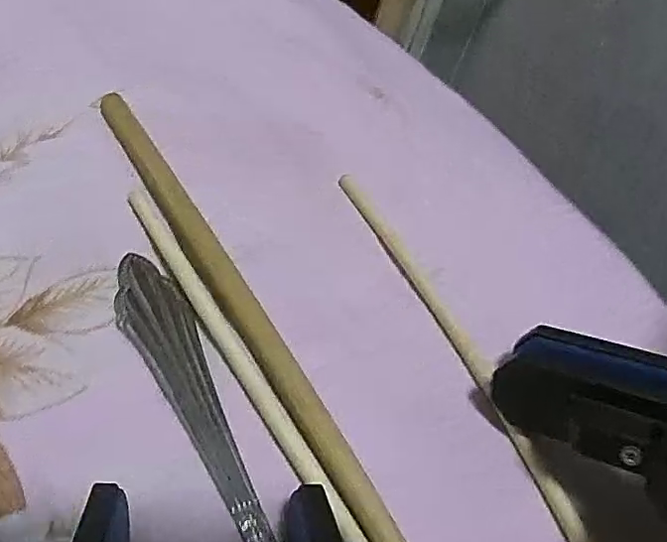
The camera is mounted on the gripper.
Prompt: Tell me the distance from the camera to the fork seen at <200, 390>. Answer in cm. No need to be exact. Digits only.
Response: 13

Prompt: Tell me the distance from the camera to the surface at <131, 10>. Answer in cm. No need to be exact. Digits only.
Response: 24

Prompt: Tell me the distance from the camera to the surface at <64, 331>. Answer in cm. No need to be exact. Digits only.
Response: 13

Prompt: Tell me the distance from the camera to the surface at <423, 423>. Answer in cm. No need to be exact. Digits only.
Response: 15

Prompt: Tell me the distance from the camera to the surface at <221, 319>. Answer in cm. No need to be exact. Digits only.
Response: 15

